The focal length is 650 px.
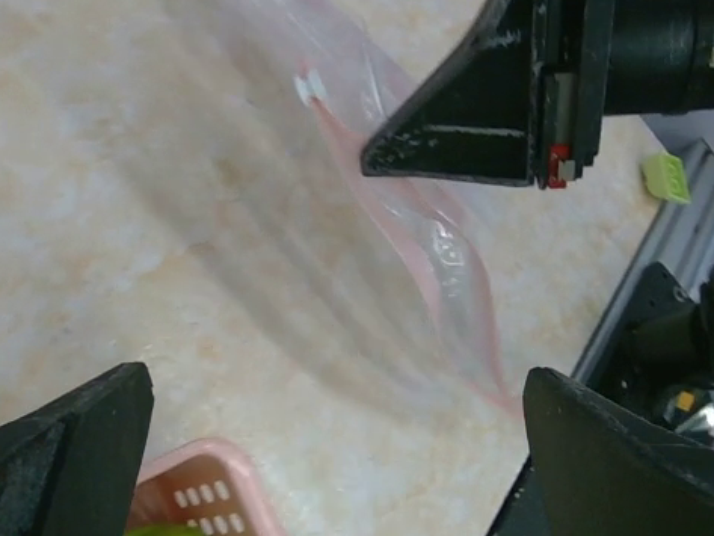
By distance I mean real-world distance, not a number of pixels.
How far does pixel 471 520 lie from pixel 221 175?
266mm

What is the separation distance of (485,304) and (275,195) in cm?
17.4

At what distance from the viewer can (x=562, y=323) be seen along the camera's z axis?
0.517 meters

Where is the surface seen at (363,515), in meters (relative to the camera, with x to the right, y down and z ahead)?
(0.003, 0.143, 0.370)

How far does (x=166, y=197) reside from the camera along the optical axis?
14.73 inches

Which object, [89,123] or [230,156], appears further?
[230,156]

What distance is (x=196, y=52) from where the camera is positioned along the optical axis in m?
0.421

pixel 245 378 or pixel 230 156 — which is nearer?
pixel 245 378

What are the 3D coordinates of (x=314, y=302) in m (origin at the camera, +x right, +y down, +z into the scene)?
(-0.027, 0.022, 0.403)

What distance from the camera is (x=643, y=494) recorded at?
90 millimetres

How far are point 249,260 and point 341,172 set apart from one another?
101mm

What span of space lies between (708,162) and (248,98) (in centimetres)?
54.0

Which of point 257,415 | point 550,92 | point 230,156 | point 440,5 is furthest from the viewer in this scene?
point 440,5

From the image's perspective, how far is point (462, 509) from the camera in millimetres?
407

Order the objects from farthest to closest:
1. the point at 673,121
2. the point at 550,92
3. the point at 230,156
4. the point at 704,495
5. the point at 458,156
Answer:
the point at 673,121
the point at 230,156
the point at 458,156
the point at 550,92
the point at 704,495

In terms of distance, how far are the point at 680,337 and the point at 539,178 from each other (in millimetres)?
279

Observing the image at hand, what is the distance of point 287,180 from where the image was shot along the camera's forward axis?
1.389ft

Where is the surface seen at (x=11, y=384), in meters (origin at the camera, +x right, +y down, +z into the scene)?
(-0.163, 0.055, 0.298)

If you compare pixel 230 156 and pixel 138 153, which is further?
pixel 230 156

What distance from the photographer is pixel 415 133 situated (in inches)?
11.99

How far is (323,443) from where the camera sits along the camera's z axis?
373mm

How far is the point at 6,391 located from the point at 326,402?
17.2cm

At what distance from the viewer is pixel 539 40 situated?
0.260 m
